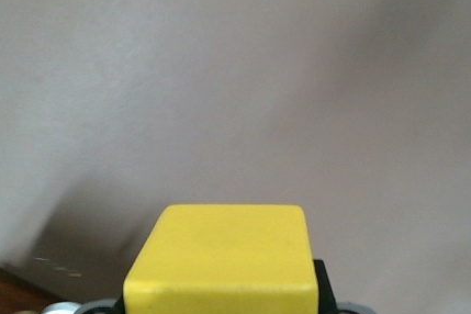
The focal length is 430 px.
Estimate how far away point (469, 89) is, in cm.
48.8
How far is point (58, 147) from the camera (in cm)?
48.1
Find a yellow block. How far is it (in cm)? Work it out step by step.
Position in the image: (221, 284)
Opposite edges: (124, 297), (317, 297)
Size in pixels = 317 - 124 = 193 px
Real size ≈ 5.3 cm
Depth = focal length * real size / size in pixels = 430 * 5.3 / 193 = 11.8 cm
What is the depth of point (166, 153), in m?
0.489
